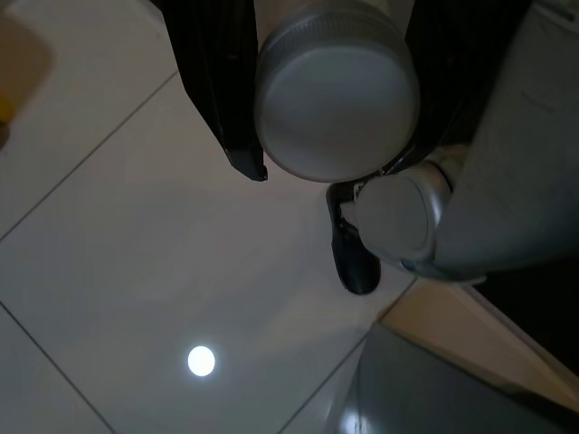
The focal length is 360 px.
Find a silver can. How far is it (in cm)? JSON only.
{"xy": [336, 89], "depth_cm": 7.6}
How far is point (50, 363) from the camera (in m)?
0.563
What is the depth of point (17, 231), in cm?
59.9
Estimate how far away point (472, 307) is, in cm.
56.6
